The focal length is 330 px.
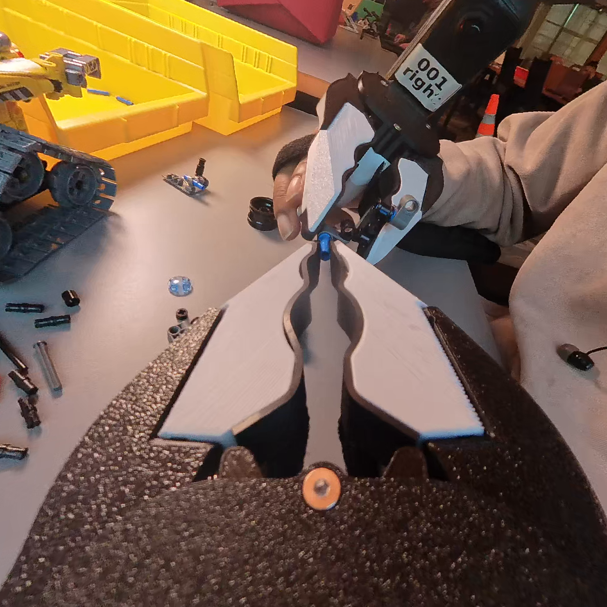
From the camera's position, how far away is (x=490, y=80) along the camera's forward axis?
369.7cm

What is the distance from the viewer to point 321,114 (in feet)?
0.577

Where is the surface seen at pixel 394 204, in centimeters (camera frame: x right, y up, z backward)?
(4.9, 5.4, -17.0)

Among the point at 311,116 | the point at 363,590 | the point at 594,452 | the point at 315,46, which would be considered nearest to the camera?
the point at 363,590

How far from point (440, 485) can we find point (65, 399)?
0.193 metres

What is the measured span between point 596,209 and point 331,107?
22.6cm

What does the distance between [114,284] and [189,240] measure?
72 mm

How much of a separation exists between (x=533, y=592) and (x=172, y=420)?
0.063 meters

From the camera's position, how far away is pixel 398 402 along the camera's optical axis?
0.070 m

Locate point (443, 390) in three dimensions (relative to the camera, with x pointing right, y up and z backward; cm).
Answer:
(3.1, -1.9, -7.2)

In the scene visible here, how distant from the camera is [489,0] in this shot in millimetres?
154

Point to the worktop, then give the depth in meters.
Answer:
(202, 236), 0.296 meters

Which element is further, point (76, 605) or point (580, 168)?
point (580, 168)

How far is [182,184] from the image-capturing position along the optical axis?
0.339 meters

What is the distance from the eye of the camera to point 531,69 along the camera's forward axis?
8.567 feet

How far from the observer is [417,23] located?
3.567 metres

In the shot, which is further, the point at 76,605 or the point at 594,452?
the point at 594,452

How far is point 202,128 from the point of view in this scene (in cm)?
44.7
